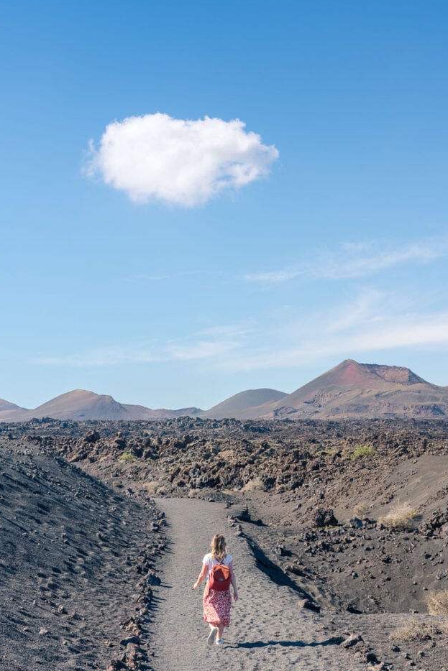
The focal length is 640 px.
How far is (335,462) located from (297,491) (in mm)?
4267

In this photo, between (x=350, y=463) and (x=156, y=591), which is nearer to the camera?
(x=156, y=591)

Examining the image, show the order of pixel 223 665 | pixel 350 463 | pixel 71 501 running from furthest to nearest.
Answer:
pixel 350 463
pixel 71 501
pixel 223 665

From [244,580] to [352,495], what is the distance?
14788mm

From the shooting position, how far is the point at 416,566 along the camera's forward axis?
16819 mm

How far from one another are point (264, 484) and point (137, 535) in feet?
54.5

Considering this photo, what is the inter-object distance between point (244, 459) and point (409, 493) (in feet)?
65.9

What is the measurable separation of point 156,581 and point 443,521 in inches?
359

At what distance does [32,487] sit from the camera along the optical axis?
1925cm

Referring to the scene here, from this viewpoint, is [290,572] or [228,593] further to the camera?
[290,572]

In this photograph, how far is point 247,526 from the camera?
2384cm

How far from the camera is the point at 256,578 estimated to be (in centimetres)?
1458

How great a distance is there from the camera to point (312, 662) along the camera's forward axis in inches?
331

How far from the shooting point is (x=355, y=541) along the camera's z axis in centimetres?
1949

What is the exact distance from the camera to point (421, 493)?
77.4 ft

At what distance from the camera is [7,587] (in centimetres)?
1043

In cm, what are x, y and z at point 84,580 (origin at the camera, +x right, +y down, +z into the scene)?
(-286, 505, 1301)

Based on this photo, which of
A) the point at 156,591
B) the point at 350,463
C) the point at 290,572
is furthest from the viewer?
the point at 350,463

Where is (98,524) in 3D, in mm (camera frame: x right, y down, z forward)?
(-3805, 5760, 19342)

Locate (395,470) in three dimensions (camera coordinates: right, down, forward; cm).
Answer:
(757, 603, 2834)

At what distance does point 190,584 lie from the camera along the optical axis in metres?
14.4

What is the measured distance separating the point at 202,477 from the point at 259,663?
3216 centimetres

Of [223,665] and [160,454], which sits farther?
[160,454]
